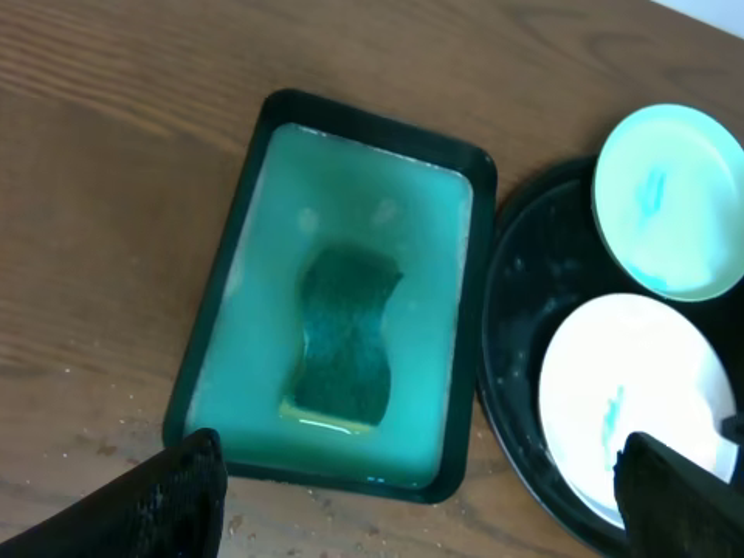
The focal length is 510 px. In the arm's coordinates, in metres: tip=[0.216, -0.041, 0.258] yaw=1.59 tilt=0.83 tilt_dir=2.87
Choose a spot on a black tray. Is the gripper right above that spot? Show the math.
Black tray: pixel (554, 270)
Where the gripper would land: (296, 451)
Gap right in the picture ≈ 0.202 m
Gap up in the picture ≈ 0.151 m
Picture right, in the arm's axes = (cos(yaw), sin(yaw)) = (cos(1.59), sin(1.59)) = (-0.019, 1.000)
Picture up, in the arm's axes = (-sin(yaw), cos(yaw)) = (-1.000, -0.019)
Move = gap right × picture right + gap up × picture up = 0.202 × (-0.019, 1.000) + 0.151 × (-1.000, -0.019) = (-0.155, 0.199) m
Target = tip + move = (0.216, -0.041) + (-0.155, 0.199) = (0.061, 0.158) m
Distance to move = √((-0.155)² + 0.199²) = 0.252 m
Lined up (within 0.02 m)? 0.252 ≥ 0.02, so no
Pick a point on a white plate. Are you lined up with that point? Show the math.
White plate: pixel (633, 378)
Where the gripper would land: (296, 451)
Gap right in the picture ≈ 0.271 m
Gap up in the picture ≈ 0.062 m
Picture right, in the arm's axes = (cos(yaw), sin(yaw)) = (cos(1.59), sin(1.59)) = (-0.019, 1.000)
Picture up, in the arm's axes = (-sin(yaw), cos(yaw)) = (-1.000, -0.019)
Move = gap right × picture right + gap up × picture up = 0.271 × (-0.019, 1.000) + 0.062 × (-1.000, -0.019) = (-0.067, 0.270) m
Target = tip + move = (0.216, -0.041) + (-0.067, 0.270) = (0.149, 0.229) m
Distance to move = √((-0.067)² + 0.270²) = 0.278 m
Lined up (within 0.02 m)? 0.278 ≥ 0.02, so no
